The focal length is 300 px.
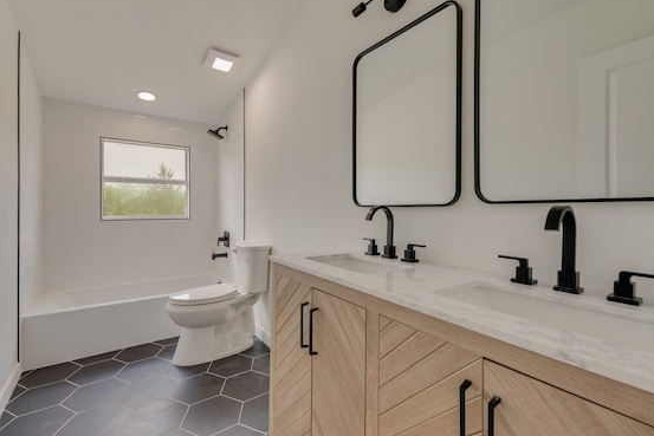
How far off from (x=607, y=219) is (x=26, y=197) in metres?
3.31

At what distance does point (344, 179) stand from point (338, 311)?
0.89 meters

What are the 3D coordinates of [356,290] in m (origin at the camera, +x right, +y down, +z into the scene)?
(0.09, 0.22, 0.95)

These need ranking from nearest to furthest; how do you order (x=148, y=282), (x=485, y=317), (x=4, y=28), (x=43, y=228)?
(x=485, y=317) → (x=4, y=28) → (x=43, y=228) → (x=148, y=282)

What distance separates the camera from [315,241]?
77.4 inches

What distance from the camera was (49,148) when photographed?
288 cm

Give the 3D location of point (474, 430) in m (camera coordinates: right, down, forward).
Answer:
(0.30, 0.43, 0.64)

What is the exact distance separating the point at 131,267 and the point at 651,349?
3.91 metres

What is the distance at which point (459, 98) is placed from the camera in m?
1.16

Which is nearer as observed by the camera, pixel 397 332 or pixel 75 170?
pixel 397 332

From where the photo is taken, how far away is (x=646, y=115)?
78 cm

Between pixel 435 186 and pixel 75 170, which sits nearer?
pixel 435 186

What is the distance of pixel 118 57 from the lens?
2304 millimetres

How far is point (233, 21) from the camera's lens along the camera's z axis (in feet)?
6.68

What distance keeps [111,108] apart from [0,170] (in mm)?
1878

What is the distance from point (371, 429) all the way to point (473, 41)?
136 cm

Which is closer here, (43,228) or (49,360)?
(49,360)

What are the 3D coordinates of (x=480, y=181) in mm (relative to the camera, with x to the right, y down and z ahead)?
(569, -138, 1122)

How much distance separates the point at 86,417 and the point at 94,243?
202 cm

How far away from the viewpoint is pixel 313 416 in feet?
3.81

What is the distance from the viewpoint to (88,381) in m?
2.03

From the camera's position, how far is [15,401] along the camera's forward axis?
5.92 ft

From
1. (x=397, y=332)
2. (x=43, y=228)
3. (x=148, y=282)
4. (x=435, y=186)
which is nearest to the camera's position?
(x=397, y=332)
